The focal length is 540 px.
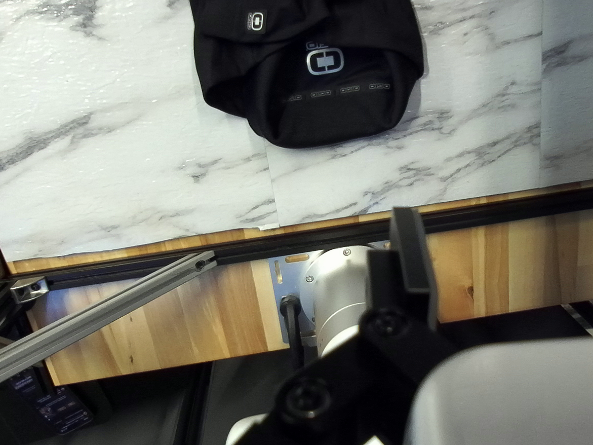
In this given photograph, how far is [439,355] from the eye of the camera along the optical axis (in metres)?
0.09

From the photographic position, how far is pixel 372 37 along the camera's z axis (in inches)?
19.45

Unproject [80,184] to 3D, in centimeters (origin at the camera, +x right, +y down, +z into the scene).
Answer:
(-22.9, -4.0, 59.4)

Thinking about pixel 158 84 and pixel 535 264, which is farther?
pixel 535 264

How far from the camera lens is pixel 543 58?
1.785 feet

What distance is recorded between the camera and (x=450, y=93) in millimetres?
558

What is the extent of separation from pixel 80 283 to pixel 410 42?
0.45 m

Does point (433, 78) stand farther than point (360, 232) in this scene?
No

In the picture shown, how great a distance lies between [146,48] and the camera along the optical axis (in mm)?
541

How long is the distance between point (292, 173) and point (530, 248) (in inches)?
12.07

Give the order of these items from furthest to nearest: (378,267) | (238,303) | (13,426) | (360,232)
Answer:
(13,426) → (238,303) → (360,232) → (378,267)

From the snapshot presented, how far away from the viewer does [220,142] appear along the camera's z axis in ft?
1.89

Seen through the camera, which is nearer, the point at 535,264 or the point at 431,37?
the point at 431,37

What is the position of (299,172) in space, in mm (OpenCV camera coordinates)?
(4, -55, 591)

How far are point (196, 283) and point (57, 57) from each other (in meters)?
0.28

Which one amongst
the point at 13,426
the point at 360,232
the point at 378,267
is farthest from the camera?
the point at 13,426

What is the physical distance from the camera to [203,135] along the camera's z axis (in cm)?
57.4

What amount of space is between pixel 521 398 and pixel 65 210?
607 mm

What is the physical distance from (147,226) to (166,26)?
21.5 centimetres

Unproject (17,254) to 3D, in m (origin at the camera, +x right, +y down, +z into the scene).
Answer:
(-0.308, 0.035, 0.625)

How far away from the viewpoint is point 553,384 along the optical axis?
0.07 m

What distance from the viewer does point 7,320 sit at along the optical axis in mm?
610

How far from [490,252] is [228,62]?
37.6 cm
